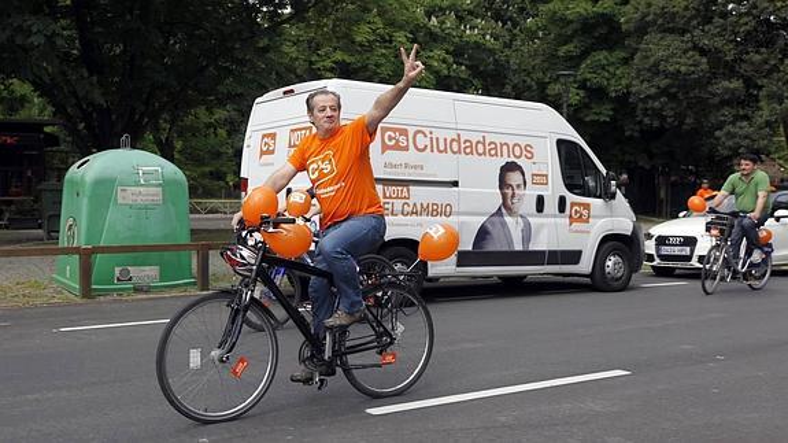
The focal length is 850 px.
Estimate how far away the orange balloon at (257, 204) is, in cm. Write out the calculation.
Endpoints: (257, 186), (257, 226)
Physical size ≈ 23.3 cm
Apparent size = 226 − 186 = 40 px
Depth = focal length × physical size ÷ apparent size = 850 × 23.3 ÷ 40 = 495.1 cm
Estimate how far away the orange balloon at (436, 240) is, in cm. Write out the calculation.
Endpoints: (418, 242), (459, 242)
Physical size ≈ 27.5 cm
Apparent size = 459 − 418 = 41 px
Depth = focal length × physical size ÷ apparent size = 850 × 27.5 ÷ 41 = 570.1 cm
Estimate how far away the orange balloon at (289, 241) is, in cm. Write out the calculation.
Endpoints: (261, 236), (312, 236)
Physical size ≈ 30.0 cm
Apparent size = 312 − 261 = 51 px
Depth = focal length × physical size ÷ apparent size = 850 × 30.0 ÷ 51 = 500.0 cm
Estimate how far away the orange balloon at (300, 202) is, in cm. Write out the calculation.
Endpoints: (298, 191), (298, 217)
Physical size ≈ 16.1 cm
Apparent size = 217 − 191 = 26 px
Depth = focal length × physical size ÷ apparent size = 850 × 16.1 ÷ 26 = 526.3 cm
